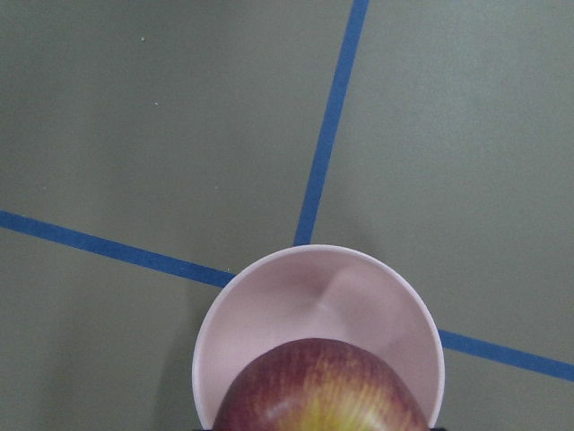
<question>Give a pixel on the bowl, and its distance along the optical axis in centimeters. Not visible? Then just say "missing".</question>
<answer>(269, 311), 23.6 centimeters</answer>
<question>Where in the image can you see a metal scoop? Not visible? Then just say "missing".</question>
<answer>missing</answer>
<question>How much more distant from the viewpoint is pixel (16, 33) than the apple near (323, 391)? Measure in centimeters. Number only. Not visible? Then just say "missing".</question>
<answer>12.3</answer>
